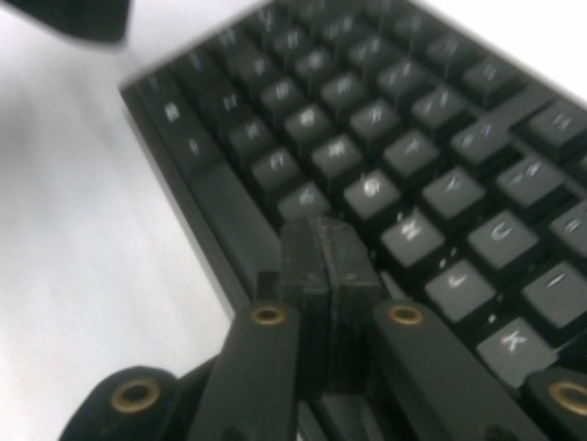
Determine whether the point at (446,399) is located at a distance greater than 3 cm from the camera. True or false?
True
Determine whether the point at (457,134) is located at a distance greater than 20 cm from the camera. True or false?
False
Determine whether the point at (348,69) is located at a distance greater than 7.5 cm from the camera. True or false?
True
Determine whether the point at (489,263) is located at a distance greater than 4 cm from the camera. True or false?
True
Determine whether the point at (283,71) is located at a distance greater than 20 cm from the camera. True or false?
False
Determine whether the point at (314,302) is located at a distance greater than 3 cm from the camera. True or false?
True
